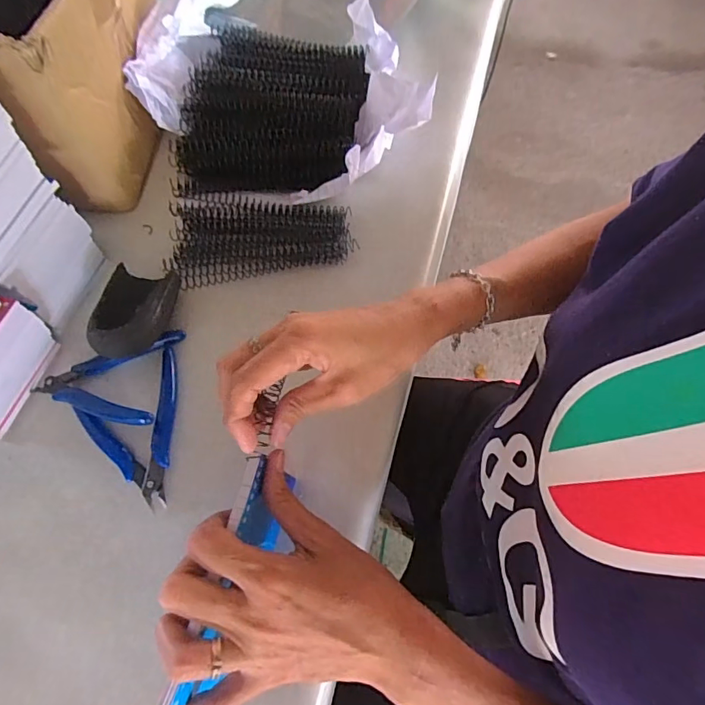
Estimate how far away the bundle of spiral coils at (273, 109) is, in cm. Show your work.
Edges: (181, 106), (362, 106)
Real size ≈ 17.9 cm
Size in pixels = 362 − 181 = 181 px
Focal length ≈ 470 px
Depth = focal length × real size ÷ size in pixels = 470 × 17.9 ÷ 181 = 46.5 cm
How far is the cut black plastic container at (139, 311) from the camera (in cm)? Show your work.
Edges: (123, 266), (97, 354)
Real size ≈ 7.7 cm
Size in pixels = √((123 − 97)² + (354 − 266)²) = 92 px
Depth = focal length × real size ÷ size in pixels = 470 × 7.7 ÷ 92 = 39.3 cm
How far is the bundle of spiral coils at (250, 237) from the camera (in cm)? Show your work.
Edges: (165, 266), (352, 235)
Real size ≈ 17.3 cm
Size in pixels = √((352 − 165)² + (266 − 235)²) = 190 px
Depth = focal length × real size ÷ size in pixels = 470 × 17.3 ÷ 190 = 42.8 cm
